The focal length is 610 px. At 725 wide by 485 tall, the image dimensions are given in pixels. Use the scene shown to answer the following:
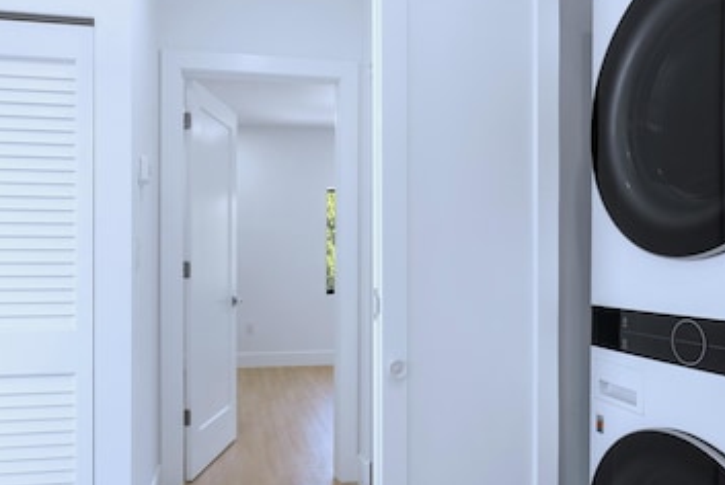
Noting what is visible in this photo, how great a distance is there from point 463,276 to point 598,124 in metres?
0.45

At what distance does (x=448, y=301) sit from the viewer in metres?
1.41

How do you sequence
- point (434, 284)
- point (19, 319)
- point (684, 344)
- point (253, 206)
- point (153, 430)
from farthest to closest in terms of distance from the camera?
point (253, 206)
point (153, 430)
point (19, 319)
point (434, 284)
point (684, 344)

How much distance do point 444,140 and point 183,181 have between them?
2.05 metres

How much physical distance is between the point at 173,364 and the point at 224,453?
2.98 ft

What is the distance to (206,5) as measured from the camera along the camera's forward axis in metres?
3.14

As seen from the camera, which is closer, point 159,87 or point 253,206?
point 159,87

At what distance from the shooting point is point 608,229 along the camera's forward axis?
4.50 feet

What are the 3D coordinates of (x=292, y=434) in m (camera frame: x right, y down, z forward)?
(-0.49, 1.34, 4.11)

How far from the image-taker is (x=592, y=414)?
1393 millimetres

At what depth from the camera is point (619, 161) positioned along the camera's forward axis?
52.2 inches

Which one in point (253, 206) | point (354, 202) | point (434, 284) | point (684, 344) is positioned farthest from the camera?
point (253, 206)

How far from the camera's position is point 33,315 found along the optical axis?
202 centimetres

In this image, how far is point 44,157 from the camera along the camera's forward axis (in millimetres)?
2068

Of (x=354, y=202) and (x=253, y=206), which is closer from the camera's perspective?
(x=354, y=202)

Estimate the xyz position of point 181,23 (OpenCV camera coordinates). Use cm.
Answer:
(-89, -105, 311)

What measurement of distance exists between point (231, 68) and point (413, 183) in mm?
1980

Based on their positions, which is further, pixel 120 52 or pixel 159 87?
pixel 159 87

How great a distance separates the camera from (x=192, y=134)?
3.29m

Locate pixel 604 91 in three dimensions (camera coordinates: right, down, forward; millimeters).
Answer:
(532, -324, 1390)

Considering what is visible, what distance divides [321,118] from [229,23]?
334 cm

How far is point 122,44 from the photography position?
7.00ft

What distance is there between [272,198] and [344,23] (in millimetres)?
3826
